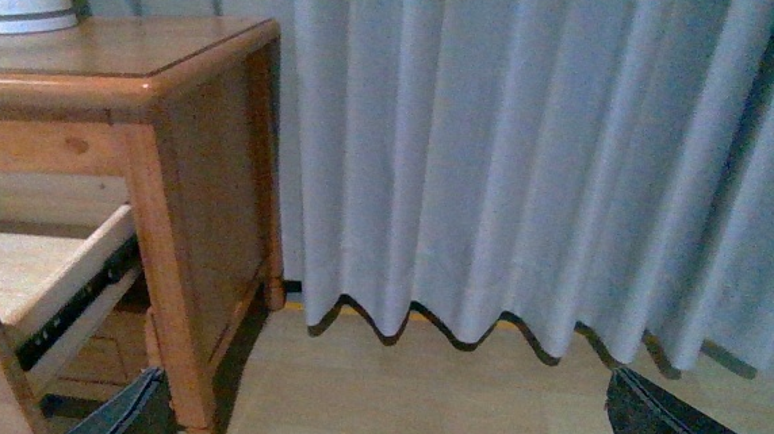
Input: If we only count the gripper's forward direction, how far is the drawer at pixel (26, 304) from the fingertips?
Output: 0.243 metres in the pointing direction.
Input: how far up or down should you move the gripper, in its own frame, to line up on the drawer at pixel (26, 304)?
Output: It's 0.146 metres down.
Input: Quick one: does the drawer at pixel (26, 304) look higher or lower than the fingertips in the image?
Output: The drawer at pixel (26, 304) is higher in the image.
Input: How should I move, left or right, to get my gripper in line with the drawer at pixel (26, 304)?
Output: From what I can see, left.
